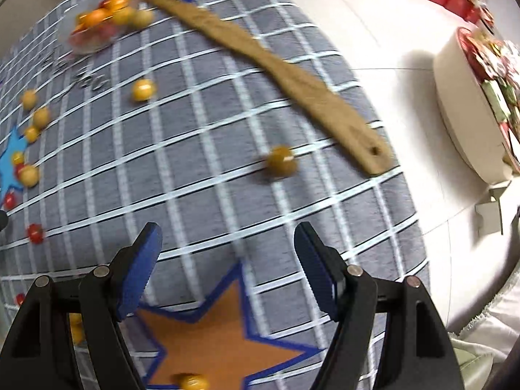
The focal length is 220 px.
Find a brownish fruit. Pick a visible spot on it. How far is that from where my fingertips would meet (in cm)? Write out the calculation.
Where the fingertips would meet: at (229, 229), depth ≈ 12.9 cm
Brownish fruit: at (280, 160), depth ≈ 14.6 cm
Forward = object depth - fingertip depth = 14.6 - 12.9 = 1.7 cm
Right of the fingertips ≈ 3.5 cm
Down from the fingertips ≈ -4.1 cm
Straight-line distance = √(forward² + right² + down²) = √(1.7² + 3.5² + (-4.1)²) = 5.7 cm
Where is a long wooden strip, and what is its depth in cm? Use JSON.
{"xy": [269, 65], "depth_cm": 17.8}
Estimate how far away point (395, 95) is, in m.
0.756
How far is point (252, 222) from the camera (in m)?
0.156
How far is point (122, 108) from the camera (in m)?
0.195
